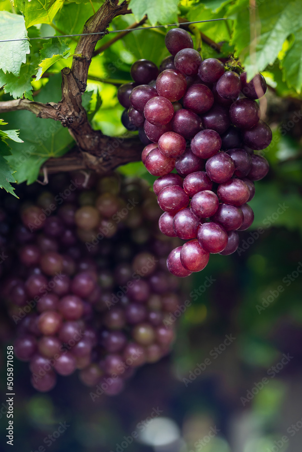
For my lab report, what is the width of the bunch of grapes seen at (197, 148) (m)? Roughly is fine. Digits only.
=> 0.10
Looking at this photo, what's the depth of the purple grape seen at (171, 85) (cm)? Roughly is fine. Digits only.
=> 37
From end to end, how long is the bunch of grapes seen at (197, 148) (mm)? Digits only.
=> 184
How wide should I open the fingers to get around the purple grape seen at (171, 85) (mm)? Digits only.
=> 24
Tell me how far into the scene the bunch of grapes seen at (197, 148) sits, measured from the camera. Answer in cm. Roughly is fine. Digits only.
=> 36
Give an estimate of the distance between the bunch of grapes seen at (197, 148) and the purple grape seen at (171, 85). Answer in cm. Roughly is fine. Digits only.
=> 5
